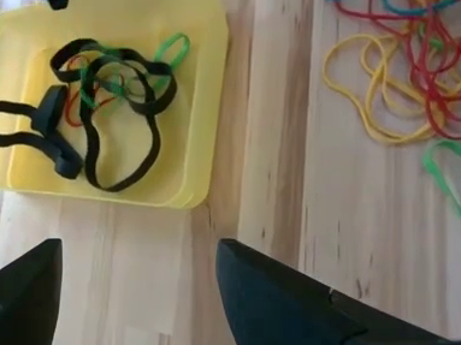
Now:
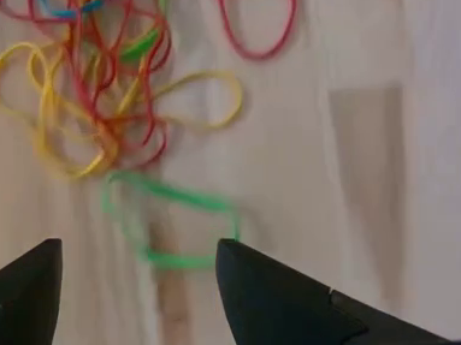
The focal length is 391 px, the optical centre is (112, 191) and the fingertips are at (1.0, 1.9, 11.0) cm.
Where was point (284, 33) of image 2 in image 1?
out of view
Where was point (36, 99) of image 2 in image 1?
[366, 78]
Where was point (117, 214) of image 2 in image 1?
[433, 175]
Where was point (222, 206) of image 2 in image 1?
out of view
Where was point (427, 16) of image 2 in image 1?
out of view
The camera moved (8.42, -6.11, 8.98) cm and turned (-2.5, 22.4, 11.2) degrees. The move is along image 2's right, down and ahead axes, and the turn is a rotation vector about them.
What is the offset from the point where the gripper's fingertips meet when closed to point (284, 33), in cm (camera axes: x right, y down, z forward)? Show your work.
In image 1: out of view, so can't triangulate
Depth ≈ 19.0 cm
Right of the camera ≈ 8.5 cm
Down from the camera ≈ -7.8 cm
Offset = (right, down, depth) − fingertips = (8.5, -7.8, 19.0) − (1.0, 1.9, 11.0) = (7.5, -9.7, 8.0) cm
If I closed now, would that point be between the fingertips? no
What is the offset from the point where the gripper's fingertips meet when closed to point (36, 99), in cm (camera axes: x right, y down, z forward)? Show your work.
In image 1: (366, 78)
Lens distortion: small
Corrected for the turn = (366, 78) rotated by (2.5, -22.4, -11.2) degrees = (164, 49)
Parallax in x = 164 − 36 = 128 px
Pixels from centre = 164 − 112 = 52 px
Depth = (focal length × move right − pixels from centre × move ahead) ÷ parallax = (391 × 8.42 − 52 × 8.98) ÷ 128 = (3292.22 − 466.96) ÷ 128 = 2825.26 ÷ 128 = 22.1 cm
Right of the camera = (x − centre x) × depth ÷ focal length = (36 − 112) × 22.1 ÷ 391 = -4.3 cm
Down from the camera = (y − centre y) × depth ÷ focal length = (99 − 191) × 22.1 ÷ 391 = -5.2 cm
Offset = (right, down, depth) − fingertips = (-4.3, -5.2, 22.1) − (1.0, 1.9, 11.0) = (-5.3, -7.1, 11.1) cm
If I closed now, would that point be between the fingertips? no
